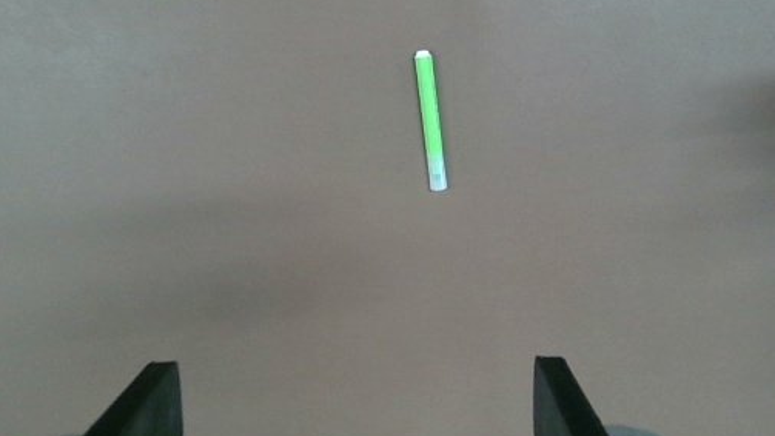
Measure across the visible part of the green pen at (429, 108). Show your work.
True size ≈ 13.6 cm
Endpoints: (422, 49), (439, 192)
Size in the image = √((439 - 422)² + (192 - 49)²) = 144 px
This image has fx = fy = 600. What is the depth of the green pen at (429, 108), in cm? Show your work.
Depth = focal length · true size / size in the image = 600 · 13.6 / 144 = 56.7 cm
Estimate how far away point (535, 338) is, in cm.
59.0
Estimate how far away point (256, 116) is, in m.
0.57
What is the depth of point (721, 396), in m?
0.59
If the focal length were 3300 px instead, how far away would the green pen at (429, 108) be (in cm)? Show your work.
Depth = focal length · true size / size in the image = 3300 · 13.6 / 144 = 311.7 cm
